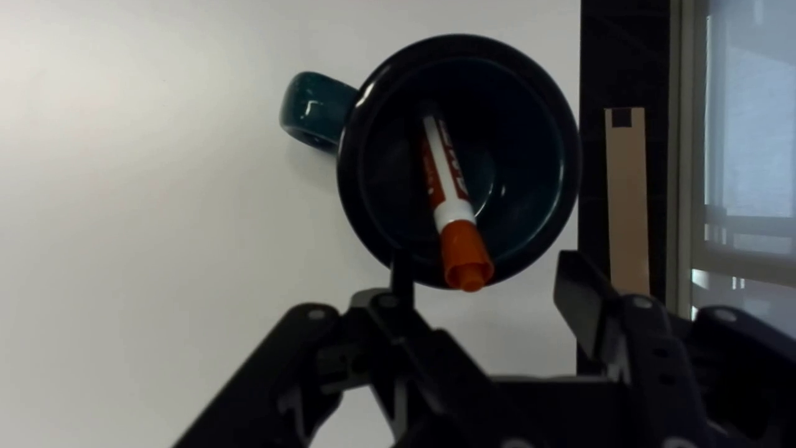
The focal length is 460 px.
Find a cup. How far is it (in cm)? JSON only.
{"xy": [499, 98], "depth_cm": 21.8}
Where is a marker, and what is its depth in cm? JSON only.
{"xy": [468, 265], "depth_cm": 17.8}
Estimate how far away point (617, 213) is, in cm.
105.8
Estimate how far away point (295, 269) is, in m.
0.27
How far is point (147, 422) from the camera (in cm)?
26.0
